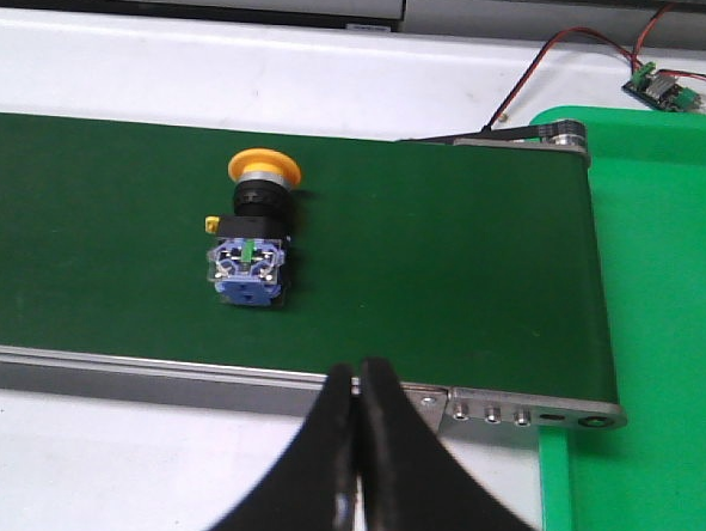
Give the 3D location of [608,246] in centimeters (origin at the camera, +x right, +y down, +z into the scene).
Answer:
(16.6, -1.2, 38.5)

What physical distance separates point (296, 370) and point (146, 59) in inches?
13.02

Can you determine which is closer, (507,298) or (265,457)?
(507,298)

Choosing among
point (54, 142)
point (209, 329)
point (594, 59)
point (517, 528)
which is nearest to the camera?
point (517, 528)

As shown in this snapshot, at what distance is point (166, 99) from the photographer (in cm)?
45.8

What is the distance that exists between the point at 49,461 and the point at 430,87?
362mm

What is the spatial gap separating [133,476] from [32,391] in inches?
3.18

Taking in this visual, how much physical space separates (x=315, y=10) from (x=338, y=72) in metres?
0.07

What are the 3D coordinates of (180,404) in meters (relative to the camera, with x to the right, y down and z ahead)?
(-0.097, 0.078, 0.335)

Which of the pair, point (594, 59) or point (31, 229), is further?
point (594, 59)

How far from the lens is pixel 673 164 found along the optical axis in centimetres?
41.8

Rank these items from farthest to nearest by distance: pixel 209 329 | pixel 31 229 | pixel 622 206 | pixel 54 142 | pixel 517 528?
pixel 622 206, pixel 54 142, pixel 31 229, pixel 209 329, pixel 517 528

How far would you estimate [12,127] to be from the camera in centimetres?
35.4

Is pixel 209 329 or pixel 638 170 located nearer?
pixel 209 329

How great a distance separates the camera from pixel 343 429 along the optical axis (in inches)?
3.42

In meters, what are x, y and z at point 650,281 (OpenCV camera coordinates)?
(0.186, 0.010, 0.371)

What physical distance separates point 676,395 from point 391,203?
0.630 ft

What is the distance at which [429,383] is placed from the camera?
10.77 inches

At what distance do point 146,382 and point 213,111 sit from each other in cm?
23.4

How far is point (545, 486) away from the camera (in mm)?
287

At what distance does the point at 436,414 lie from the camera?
0.968 feet

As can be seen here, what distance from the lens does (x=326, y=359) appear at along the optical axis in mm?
280

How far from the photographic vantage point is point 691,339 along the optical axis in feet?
1.15
